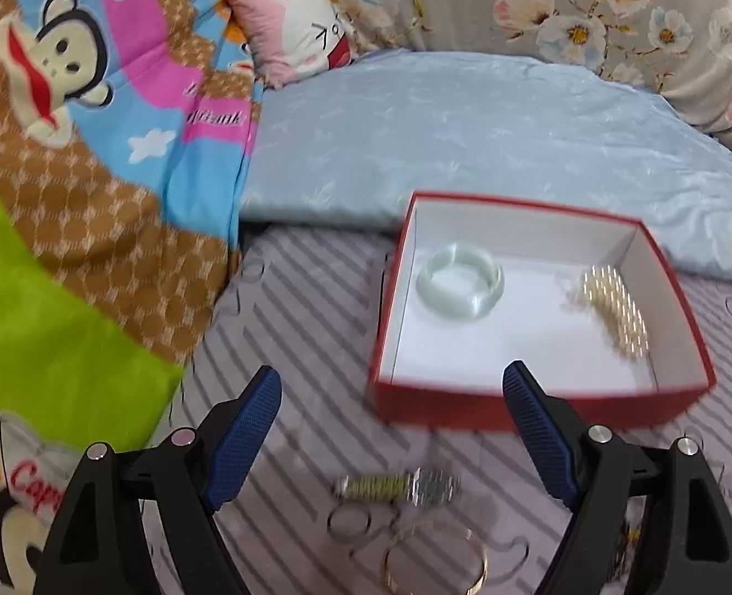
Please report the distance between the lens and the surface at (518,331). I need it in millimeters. 252 millimeters
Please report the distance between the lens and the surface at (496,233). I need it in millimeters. 291 millimeters
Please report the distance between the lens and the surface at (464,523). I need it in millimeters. 164 millimeters
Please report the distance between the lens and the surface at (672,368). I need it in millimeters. 177 millimeters
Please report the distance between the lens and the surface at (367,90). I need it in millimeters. 574 millimeters
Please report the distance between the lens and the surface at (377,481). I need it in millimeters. 184 millimeters
